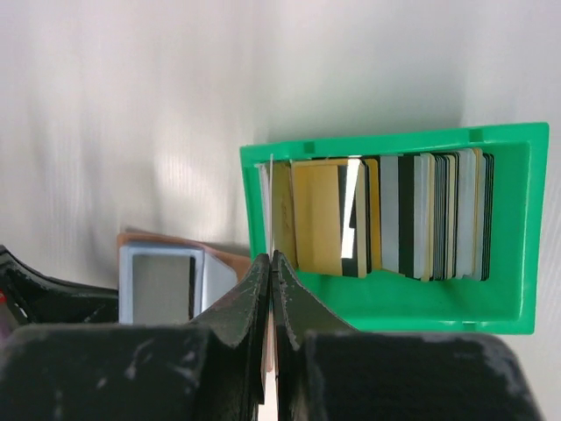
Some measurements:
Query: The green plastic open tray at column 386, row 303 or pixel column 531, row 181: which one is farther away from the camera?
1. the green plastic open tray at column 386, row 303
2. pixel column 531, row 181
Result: 1
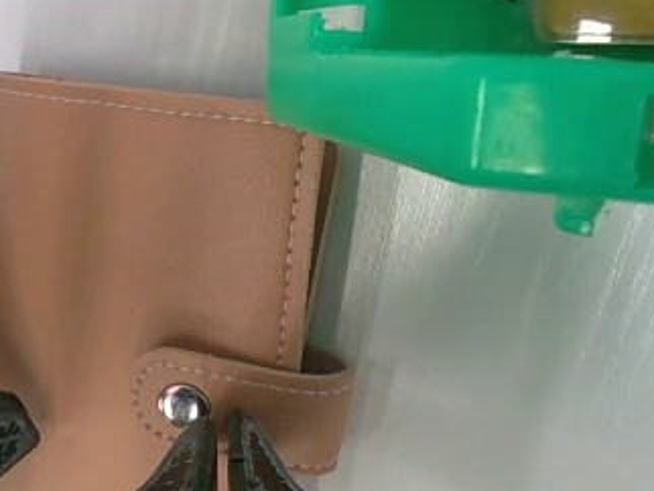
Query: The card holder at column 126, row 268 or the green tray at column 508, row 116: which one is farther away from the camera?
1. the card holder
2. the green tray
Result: 1
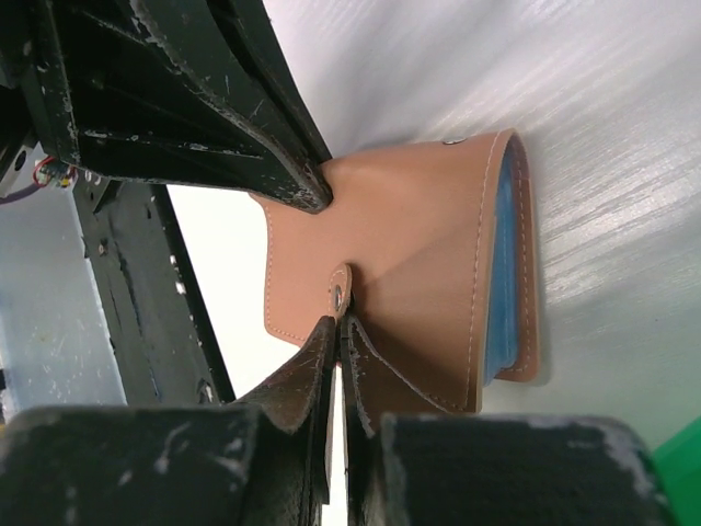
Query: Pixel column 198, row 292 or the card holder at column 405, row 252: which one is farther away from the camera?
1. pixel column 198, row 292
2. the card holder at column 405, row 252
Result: 1
